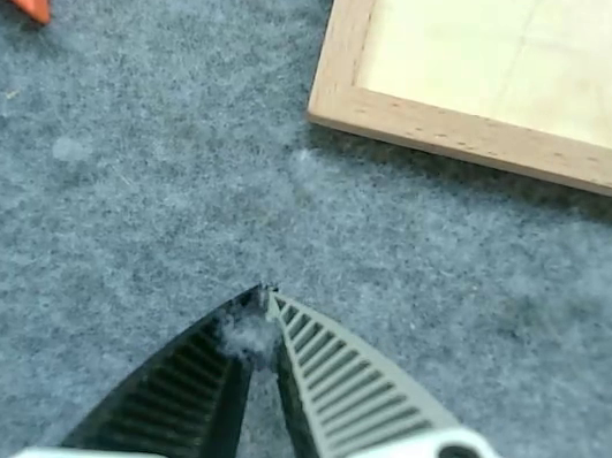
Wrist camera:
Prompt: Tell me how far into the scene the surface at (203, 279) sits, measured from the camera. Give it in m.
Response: 0.133 metres

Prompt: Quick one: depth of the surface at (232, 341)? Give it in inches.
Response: 4.4 inches

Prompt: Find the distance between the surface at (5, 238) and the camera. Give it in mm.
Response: 134 millimetres

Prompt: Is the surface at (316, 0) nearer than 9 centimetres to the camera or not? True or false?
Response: false

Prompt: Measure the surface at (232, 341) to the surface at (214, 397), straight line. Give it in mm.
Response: 18 millimetres

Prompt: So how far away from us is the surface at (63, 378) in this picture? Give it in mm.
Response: 132 millimetres

